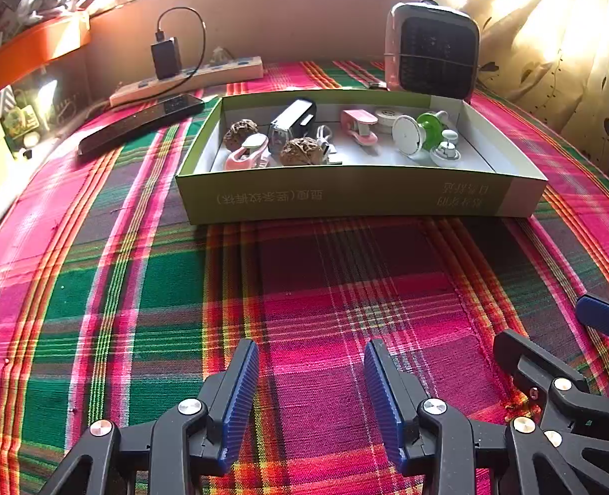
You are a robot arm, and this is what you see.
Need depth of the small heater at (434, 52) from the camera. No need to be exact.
28 centimetres.

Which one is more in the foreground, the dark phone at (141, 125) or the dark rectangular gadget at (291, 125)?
The dark rectangular gadget.

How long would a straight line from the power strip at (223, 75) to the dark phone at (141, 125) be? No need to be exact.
18 centimetres.

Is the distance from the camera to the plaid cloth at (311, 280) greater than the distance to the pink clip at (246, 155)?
Nope.

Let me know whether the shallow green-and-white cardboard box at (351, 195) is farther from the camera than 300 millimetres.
Nope.

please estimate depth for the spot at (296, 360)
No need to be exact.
12 centimetres.

